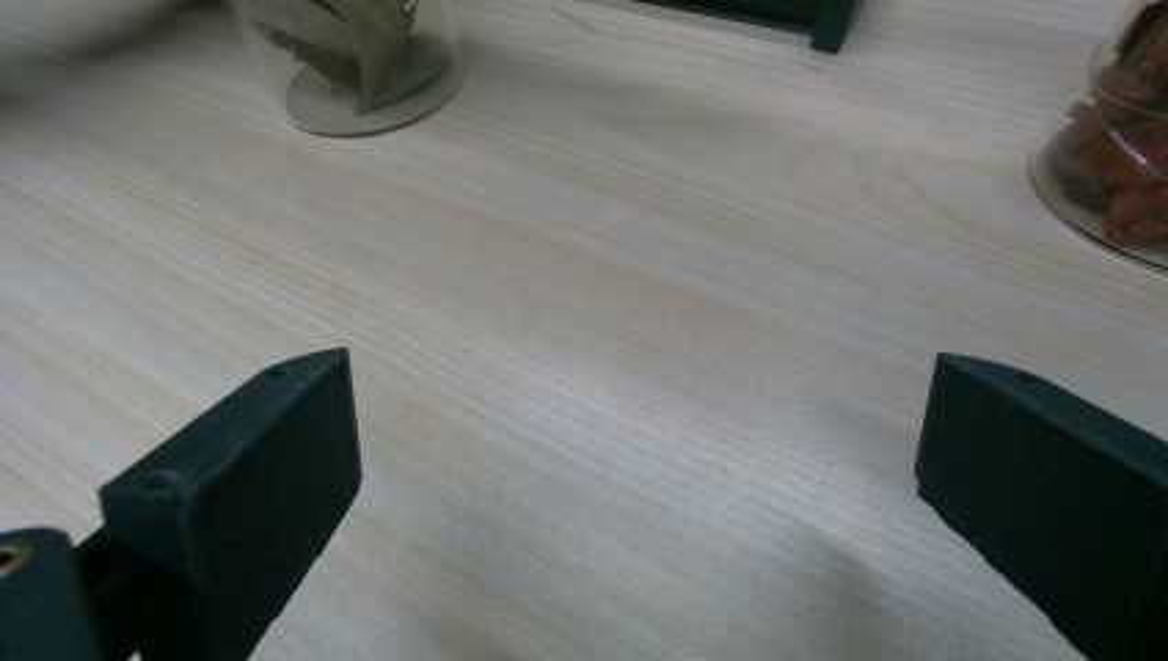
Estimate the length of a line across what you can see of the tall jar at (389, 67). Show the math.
True size ≈ 6.3 cm
Endpoints: (260, 67), (461, 67)
Size in the image = 461 − 260 = 201 px
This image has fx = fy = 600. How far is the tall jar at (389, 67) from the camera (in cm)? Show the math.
Depth = focal length × true size / size in the image = 600 × 6.3 / 201 = 18.8 cm
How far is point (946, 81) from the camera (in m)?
0.20
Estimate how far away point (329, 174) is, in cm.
18.1
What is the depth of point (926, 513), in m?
0.11
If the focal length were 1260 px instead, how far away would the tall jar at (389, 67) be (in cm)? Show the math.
Depth = focal length × true size / size in the image = 1260 × 6.3 / 201 = 39.5 cm
